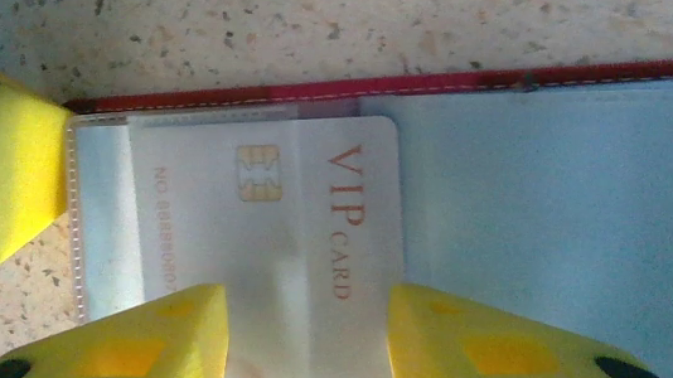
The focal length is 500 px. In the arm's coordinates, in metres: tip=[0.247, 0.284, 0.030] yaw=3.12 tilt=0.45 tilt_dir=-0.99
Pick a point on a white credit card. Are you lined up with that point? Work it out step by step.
White credit card: at (310, 197)
Where the gripper would land: (315, 292)
Offset right in the image: about -0.001 m
Offset up in the image: about 0.020 m
Image right, in the arm's axes = (cos(yaw), sin(yaw)) = (cos(3.12), sin(3.12)) = (-1.000, 0.022)
Image up, in the arm's axes = (-sin(yaw), cos(yaw)) = (-0.022, -1.000)
Move = offset right * image right + offset up * image up = -0.001 * (-1.000, 0.022) + 0.020 * (-0.022, -1.000) = (0.001, -0.020) m
Target = tip + move = (0.247, 0.284) + (0.001, -0.020) = (0.248, 0.264) m
Distance to move = sqrt(0.001^2 + (-0.020)^2) = 0.02002 m
Lined up (within 0.02 m)? 0.02002 >= 0.02, so no
